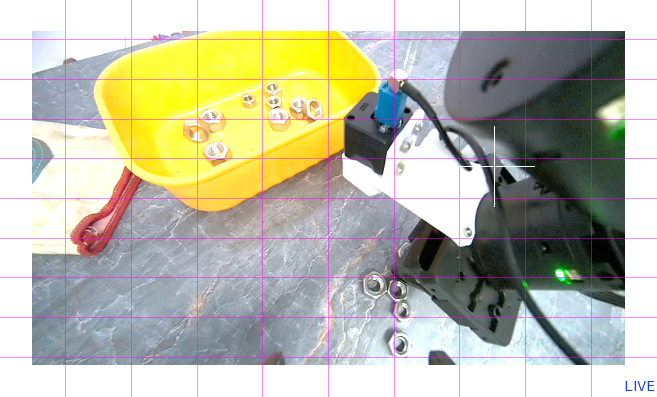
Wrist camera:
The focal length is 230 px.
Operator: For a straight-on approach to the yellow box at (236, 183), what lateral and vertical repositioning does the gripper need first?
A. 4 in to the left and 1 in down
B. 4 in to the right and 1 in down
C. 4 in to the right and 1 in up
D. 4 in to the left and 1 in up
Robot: D
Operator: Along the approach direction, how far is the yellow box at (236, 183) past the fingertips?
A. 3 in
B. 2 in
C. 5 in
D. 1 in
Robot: C
